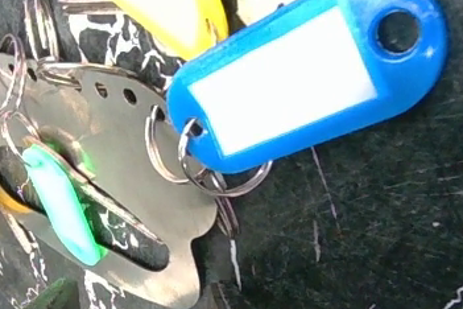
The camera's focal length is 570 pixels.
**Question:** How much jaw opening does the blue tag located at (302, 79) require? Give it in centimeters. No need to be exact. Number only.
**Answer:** 2

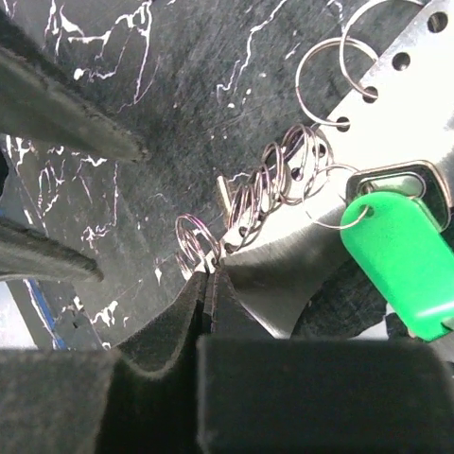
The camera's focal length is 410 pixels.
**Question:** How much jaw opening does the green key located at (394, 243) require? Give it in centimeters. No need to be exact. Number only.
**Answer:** 2

